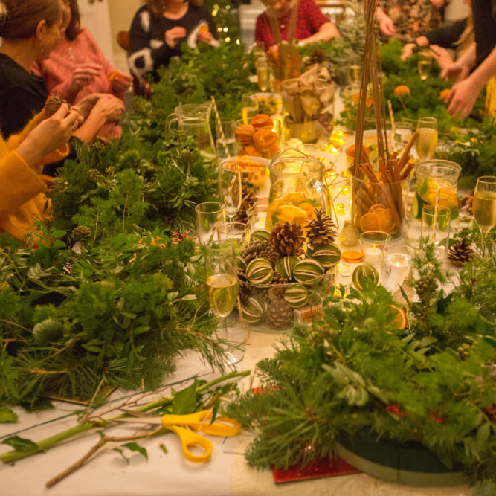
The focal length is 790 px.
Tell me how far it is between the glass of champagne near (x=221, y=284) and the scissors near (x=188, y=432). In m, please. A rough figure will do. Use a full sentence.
Going straight from the glass of champagne near (x=221, y=284) to the scissors near (x=188, y=432) covers 0.3 m.
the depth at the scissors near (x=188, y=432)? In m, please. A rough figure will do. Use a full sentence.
The scissors near (x=188, y=432) have a depth from the camera of 1.2 m.
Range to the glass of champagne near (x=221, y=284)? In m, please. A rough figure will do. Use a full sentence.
The picture puts the glass of champagne near (x=221, y=284) at a depth of 1.4 m.
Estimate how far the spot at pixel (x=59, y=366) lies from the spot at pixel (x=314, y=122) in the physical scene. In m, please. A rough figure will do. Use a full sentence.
In the real scene, the spot at pixel (x=314, y=122) and the spot at pixel (x=59, y=366) are separated by 1.2 m, point to point.
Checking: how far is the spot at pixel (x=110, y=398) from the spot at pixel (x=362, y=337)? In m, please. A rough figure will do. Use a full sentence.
distance from the spot at pixel (x=110, y=398) to the spot at pixel (x=362, y=337) is roughly 0.4 m
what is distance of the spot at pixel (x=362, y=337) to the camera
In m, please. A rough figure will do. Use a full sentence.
Relative to the camera, the spot at pixel (x=362, y=337) sits at a depth of 1.2 m.
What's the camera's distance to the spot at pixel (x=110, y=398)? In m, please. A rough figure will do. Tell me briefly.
The spot at pixel (x=110, y=398) sits 1.3 m from the camera.
